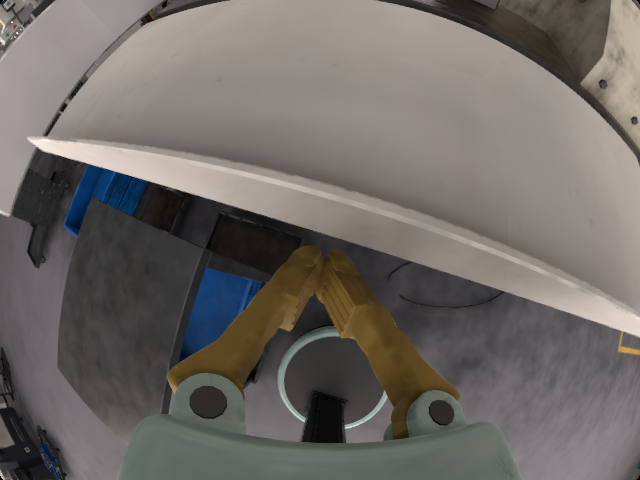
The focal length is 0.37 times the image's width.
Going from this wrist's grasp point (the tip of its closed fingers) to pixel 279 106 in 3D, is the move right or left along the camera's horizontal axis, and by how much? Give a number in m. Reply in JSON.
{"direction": "left", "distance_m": 0.019}

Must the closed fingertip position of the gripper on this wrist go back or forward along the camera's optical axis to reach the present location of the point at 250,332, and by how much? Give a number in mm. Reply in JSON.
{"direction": "back", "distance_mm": 64}

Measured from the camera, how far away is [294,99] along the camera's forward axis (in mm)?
104

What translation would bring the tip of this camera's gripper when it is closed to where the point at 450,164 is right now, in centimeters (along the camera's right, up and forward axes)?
(5.7, 5.0, -4.4)

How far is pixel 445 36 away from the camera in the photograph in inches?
4.89

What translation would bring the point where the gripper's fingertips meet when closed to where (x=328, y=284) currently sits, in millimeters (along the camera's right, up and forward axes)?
(5, -6, -16)

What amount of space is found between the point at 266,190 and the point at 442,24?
22.7 centimetres

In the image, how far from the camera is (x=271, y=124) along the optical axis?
10.0 centimetres

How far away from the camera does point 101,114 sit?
122 millimetres

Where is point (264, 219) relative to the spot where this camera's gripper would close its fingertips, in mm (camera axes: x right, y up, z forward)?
(-265, 115, 990)

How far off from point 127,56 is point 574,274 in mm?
430

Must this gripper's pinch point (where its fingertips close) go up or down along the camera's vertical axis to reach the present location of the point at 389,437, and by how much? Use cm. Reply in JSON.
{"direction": "down", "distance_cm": 4.8}

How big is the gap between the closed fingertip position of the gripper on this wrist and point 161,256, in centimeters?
33.8

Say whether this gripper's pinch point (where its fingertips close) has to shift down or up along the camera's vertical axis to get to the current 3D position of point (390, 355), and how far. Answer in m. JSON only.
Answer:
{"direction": "down", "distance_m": 0.025}

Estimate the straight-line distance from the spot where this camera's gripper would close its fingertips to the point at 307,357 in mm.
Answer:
762

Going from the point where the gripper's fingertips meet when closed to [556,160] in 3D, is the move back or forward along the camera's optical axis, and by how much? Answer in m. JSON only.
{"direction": "back", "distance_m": 0.044}

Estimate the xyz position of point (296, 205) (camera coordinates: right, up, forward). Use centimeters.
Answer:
(-0.7, 1.0, 7.0)

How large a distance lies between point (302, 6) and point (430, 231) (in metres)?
0.230

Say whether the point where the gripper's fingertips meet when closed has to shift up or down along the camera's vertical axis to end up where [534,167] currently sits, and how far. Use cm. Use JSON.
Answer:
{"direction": "up", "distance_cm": 5.6}

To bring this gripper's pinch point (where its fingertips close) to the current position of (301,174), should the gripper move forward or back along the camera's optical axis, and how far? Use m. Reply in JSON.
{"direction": "back", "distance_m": 0.043}
